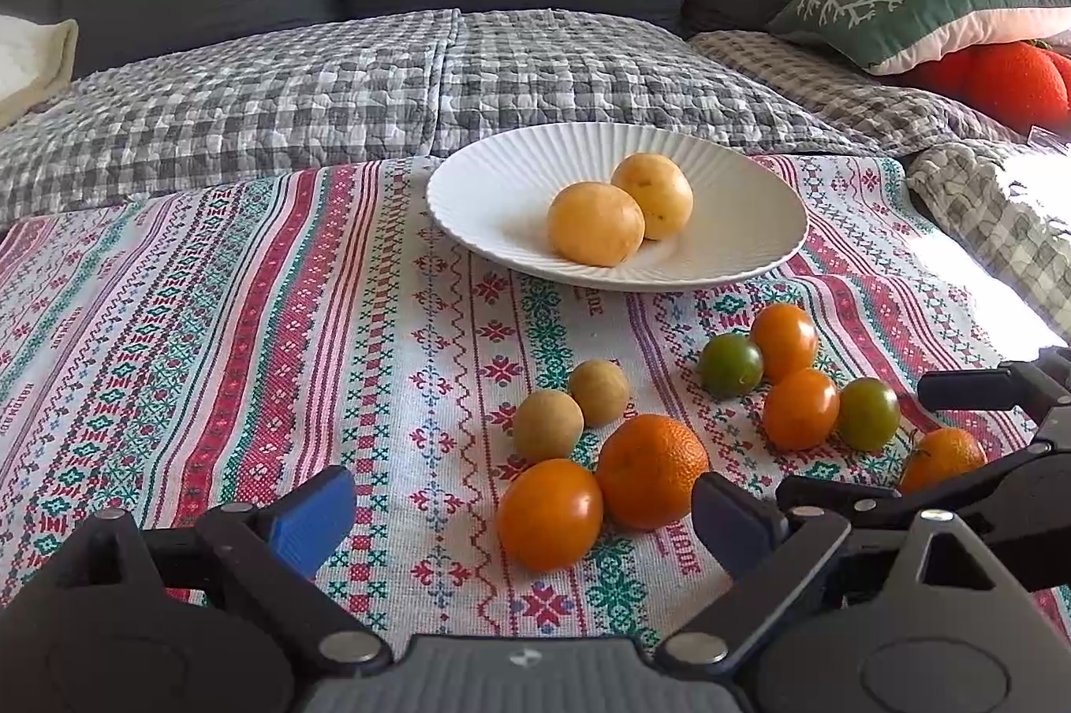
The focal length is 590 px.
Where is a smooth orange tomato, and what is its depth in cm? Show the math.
Pixel: (552, 508)
Endpoints: (520, 563), (581, 467)
Span in the image = sqrt((581 - 520)^2 + (563 - 467)^2) = 114 px
Real span ≈ 3.5 cm
Depth = focal length * real span / span in the image = 590 * 3.5 / 114 = 18.1 cm
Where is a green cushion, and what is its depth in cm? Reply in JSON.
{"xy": [912, 6], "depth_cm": 44.5}
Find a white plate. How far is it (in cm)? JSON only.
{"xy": [491, 194], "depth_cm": 33.6}
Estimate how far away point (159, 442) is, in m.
0.210
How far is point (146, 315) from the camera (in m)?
0.284
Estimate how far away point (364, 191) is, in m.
0.382
